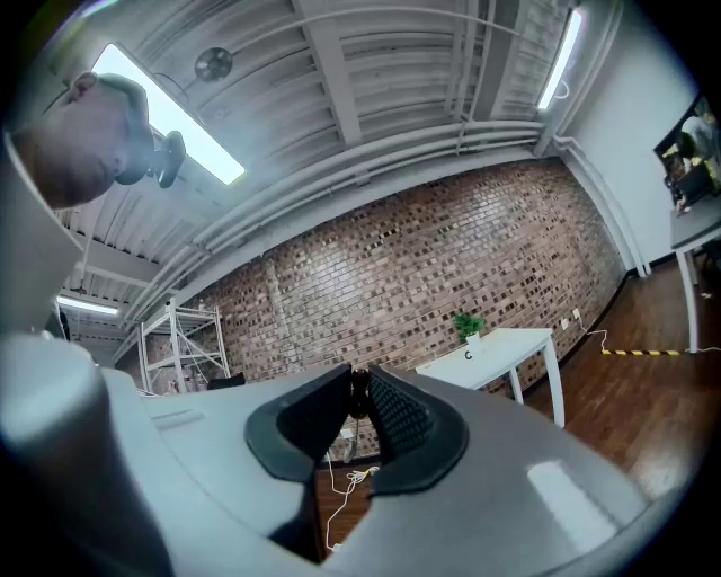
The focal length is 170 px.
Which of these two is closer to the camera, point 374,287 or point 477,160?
point 374,287

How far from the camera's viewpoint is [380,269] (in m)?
1.504

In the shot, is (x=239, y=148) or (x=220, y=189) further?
(x=220, y=189)

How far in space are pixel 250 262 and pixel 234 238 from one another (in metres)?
0.326

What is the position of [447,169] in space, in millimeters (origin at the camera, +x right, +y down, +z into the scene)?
(992, -1329, 1635)

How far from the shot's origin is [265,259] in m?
1.744

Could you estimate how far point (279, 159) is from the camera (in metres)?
1.404

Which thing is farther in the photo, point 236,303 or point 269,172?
point 236,303

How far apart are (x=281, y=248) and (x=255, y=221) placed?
39.6cm

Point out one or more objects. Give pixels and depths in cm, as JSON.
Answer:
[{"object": "cup", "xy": [468, 353], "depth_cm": 90.2}, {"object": "spoon", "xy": [357, 390], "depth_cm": 10.1}]

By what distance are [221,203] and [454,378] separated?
2.673m

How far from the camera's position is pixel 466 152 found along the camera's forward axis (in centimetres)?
167.3

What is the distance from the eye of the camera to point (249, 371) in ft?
4.871

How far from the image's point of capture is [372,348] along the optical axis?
1.362 metres

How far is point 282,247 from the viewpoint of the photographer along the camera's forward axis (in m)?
1.739

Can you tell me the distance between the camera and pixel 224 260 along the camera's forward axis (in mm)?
1852

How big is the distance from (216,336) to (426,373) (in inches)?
90.50

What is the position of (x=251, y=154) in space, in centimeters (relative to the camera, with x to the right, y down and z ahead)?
(-107.6, -125.9, 124.7)
